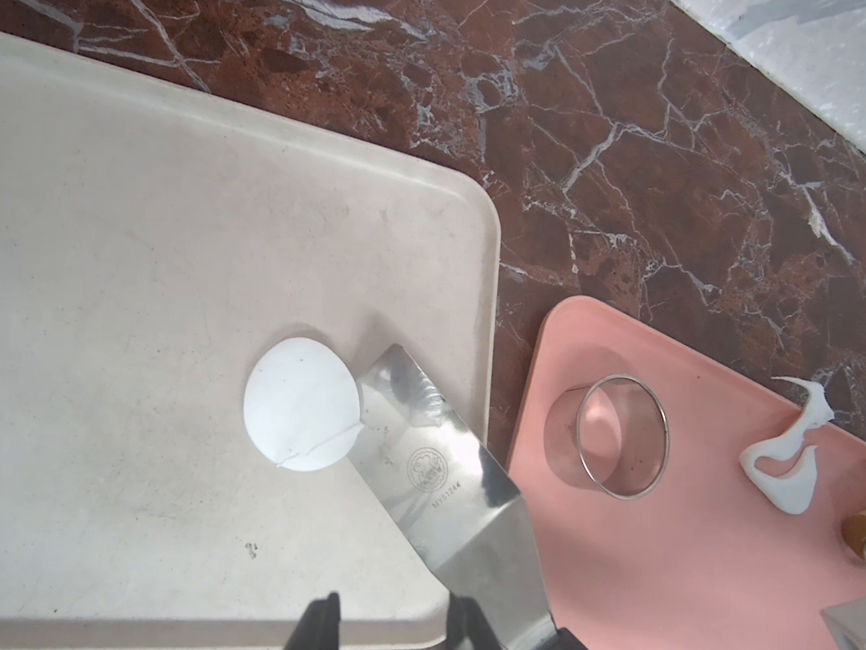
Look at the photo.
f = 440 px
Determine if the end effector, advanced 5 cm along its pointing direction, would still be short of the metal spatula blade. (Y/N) Y
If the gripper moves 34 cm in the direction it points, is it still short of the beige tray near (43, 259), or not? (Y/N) N
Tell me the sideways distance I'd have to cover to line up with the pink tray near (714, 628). right: 23.3 cm
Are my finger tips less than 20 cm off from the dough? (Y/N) N
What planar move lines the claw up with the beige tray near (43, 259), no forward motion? left: 17.4 cm, then up: 3.9 cm
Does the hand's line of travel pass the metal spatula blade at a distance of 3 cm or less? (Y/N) N
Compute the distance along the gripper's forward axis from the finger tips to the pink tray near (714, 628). 13.8 cm
